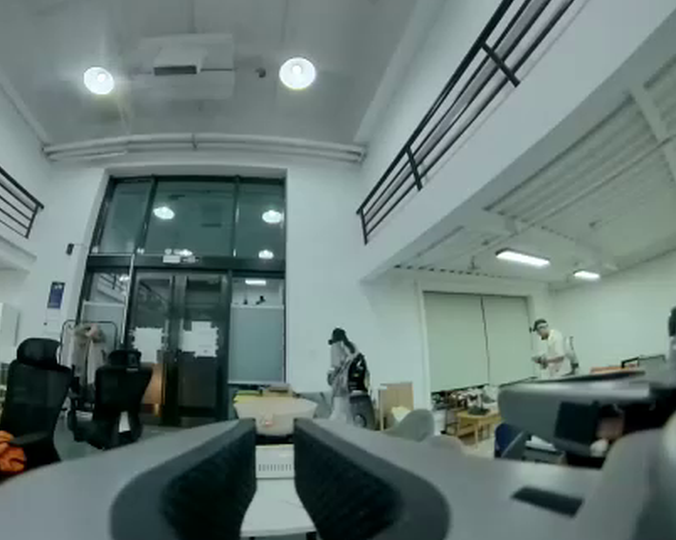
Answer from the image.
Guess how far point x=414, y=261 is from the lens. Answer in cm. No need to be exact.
~394 centimeters
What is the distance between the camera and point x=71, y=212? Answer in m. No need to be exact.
~2.73 meters
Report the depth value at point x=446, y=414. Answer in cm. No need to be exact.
~367 centimeters
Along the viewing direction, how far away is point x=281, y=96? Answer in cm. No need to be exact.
~379 centimeters
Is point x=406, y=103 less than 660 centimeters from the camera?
yes
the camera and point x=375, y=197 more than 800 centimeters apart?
no
